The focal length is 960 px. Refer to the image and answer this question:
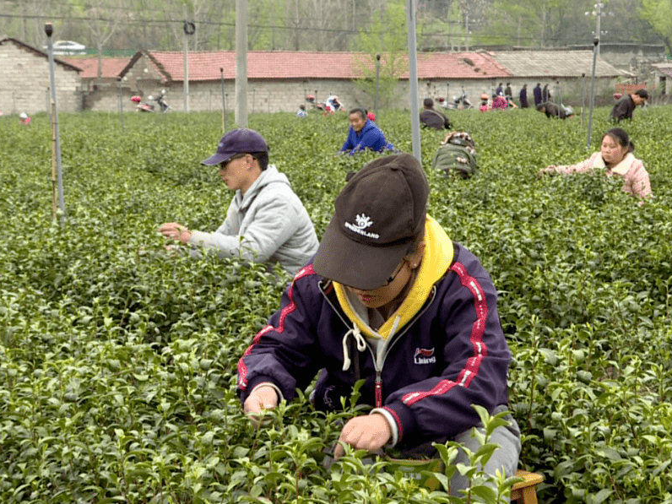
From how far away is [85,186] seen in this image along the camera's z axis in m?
10.5

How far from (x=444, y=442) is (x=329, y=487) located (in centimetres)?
51

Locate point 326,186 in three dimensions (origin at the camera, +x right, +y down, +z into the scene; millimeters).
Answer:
(-105, -711, 10344)

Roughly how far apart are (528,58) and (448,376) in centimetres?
6618

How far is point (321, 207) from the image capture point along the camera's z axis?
7.97 metres

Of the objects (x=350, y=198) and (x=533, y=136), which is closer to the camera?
(x=350, y=198)

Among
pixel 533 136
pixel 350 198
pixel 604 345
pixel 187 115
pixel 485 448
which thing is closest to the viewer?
pixel 485 448

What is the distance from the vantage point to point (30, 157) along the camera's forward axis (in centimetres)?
1566

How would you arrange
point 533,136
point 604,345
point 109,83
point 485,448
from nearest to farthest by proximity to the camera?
point 485,448
point 604,345
point 533,136
point 109,83

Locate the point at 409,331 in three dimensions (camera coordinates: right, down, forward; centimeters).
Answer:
(22, 24, 287)

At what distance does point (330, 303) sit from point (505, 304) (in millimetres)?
2322

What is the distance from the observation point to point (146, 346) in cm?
375

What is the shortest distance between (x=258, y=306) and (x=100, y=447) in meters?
1.76

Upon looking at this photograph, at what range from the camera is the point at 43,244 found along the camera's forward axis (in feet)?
19.8

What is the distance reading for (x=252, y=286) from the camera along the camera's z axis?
4.79 meters

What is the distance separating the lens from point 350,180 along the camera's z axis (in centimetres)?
282

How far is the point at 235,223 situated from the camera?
5.81 metres

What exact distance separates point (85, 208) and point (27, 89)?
51.6 m

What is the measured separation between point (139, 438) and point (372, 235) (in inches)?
37.0

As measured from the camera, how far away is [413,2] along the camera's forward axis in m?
7.12

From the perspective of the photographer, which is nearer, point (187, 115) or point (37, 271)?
point (37, 271)

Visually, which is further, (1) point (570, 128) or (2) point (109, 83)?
(2) point (109, 83)

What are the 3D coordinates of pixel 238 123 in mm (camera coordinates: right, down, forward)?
(-1725, -2270, 16959)
